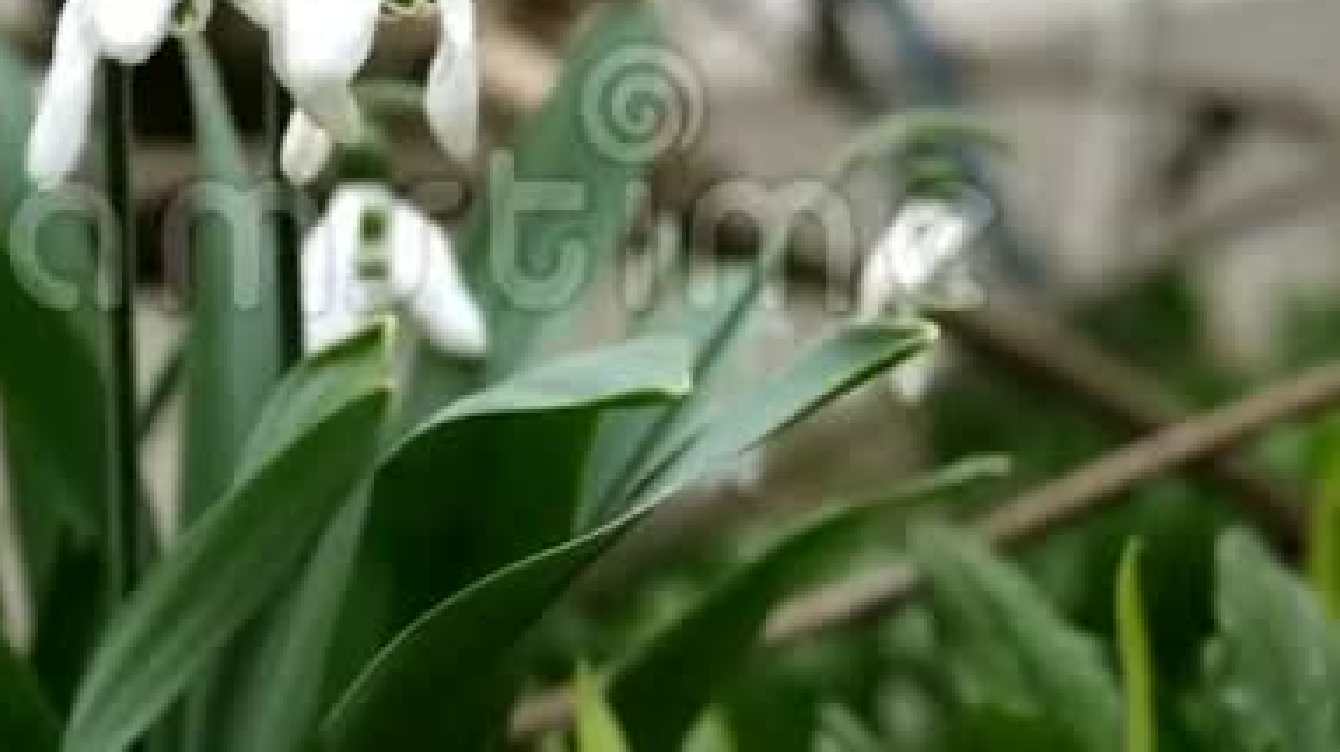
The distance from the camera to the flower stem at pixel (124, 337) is 39.6 cm.
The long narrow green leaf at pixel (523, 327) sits 44.9 cm from the camera.
